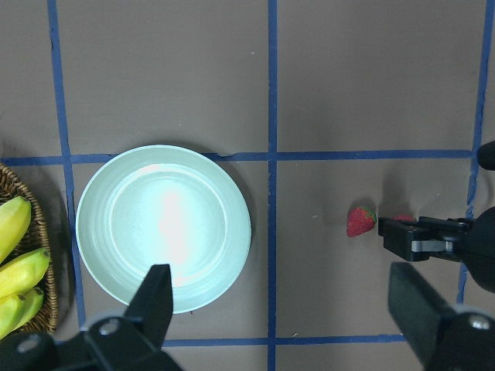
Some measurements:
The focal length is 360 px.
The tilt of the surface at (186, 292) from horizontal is 29°.
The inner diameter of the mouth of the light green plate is 18.3 cm.
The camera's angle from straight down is 11°.
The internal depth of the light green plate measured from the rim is 1.9 cm.
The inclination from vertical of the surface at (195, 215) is 89°.
